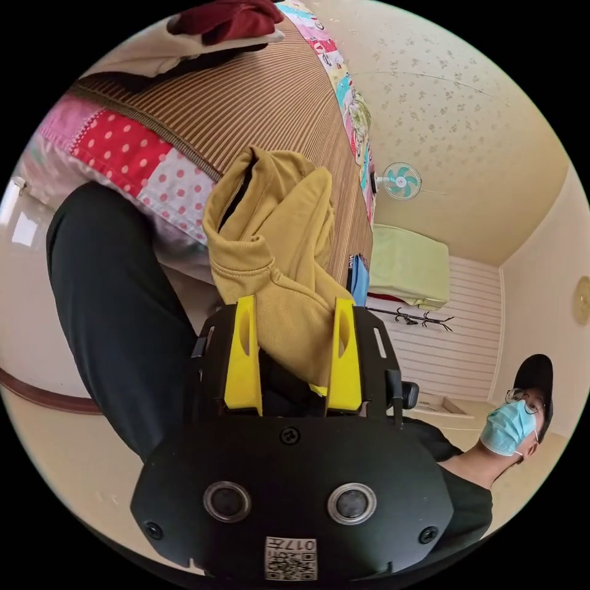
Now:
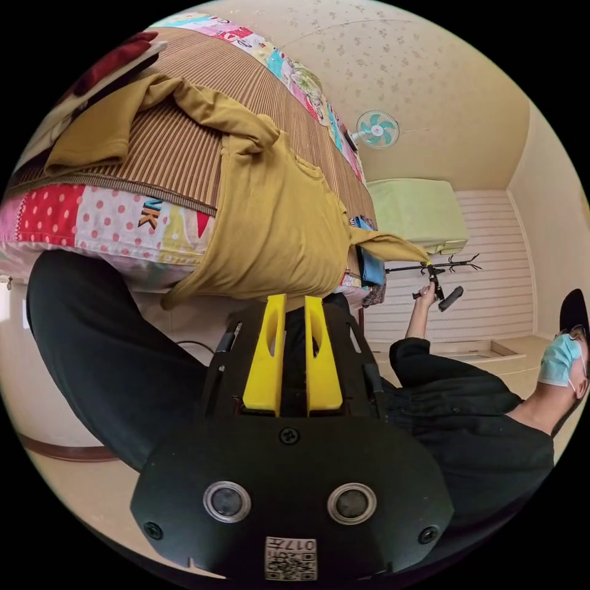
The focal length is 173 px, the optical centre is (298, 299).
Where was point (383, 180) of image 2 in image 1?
[388, 226]
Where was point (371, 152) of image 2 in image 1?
[387, 198]
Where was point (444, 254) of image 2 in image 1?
[421, 308]
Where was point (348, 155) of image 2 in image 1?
[367, 195]
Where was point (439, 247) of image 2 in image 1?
[419, 301]
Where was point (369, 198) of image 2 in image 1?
[371, 240]
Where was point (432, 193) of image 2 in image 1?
[428, 252]
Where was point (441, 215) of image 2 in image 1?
[430, 273]
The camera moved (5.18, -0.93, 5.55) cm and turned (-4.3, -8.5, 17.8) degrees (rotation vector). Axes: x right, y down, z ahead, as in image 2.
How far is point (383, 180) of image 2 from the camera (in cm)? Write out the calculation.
In image 1: (388, 226)
Lens distortion: too large to triangulate
Depth: about 174.3 cm
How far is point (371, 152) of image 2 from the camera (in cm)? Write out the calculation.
In image 1: (387, 198)
Lens distortion: too large to triangulate
Depth: about 133.1 cm
